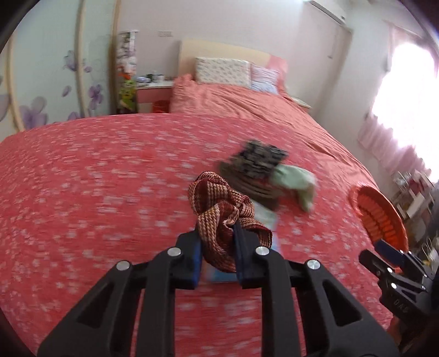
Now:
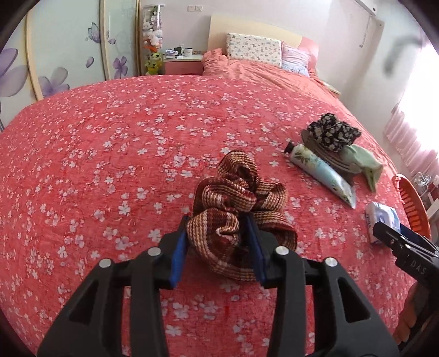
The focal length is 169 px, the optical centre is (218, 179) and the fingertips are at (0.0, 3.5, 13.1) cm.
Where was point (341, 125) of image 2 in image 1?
[263, 151]
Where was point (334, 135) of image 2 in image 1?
[254, 162]
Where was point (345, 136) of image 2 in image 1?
[266, 161]
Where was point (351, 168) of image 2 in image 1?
[272, 193]
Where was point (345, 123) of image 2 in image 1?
[271, 147]
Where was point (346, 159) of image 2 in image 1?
[274, 182]
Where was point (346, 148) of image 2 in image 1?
[275, 171]
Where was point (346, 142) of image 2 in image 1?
[268, 167]
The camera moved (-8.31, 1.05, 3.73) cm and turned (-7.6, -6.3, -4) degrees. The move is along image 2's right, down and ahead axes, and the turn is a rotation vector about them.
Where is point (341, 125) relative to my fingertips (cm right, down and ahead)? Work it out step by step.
Same point in image 1: (263, 151)
Lens distortion: too large to triangulate
Depth by eye ≈ 18.7 cm
Right of the camera ≈ 17.7 cm
Down from the camera ≈ -7.8 cm
Offset = (right, down, depth) − fingertips = (17.7, -7.8, 18.7) − (0.0, 3.5, 13.1) = (17.7, -11.3, 5.6) cm
Would closing now pinch that exact spot? no
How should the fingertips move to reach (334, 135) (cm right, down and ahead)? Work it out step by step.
Same point in image 1: (254, 162)
Lens distortion: too large to triangulate
Depth by eye ≈ 19.2 cm
Right of the camera ≈ 16.4 cm
Down from the camera ≈ -6.2 cm
Offset = (right, down, depth) − fingertips = (16.4, -6.2, 19.2) − (0.0, 3.5, 13.1) = (16.4, -9.7, 6.1) cm
Would closing now pinch that exact spot? no
